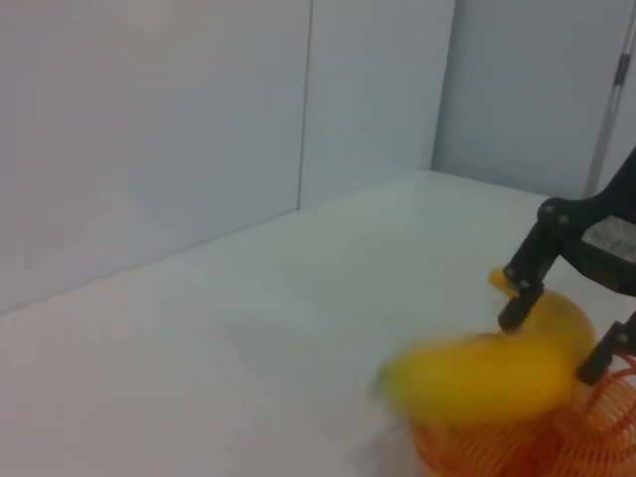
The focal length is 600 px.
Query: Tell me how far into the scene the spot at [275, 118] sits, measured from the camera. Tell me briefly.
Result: Seen from the camera, the spot at [275, 118] lies at a depth of 66.6cm.
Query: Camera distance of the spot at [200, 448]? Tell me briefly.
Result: Measured from the camera, the spot at [200, 448] is 34.3cm away.
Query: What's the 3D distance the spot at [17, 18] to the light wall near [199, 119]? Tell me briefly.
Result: Between the spot at [17, 18] and the light wall near [199, 119], the distance is 18.9cm.
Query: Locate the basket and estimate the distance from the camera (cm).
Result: [537, 447], 34.9cm
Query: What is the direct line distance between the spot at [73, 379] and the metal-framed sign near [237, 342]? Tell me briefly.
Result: I don't see the metal-framed sign anywhere in the frame.
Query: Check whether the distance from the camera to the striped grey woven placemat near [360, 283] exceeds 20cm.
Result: I can't tell, because I don't see any striped grey woven placemat.
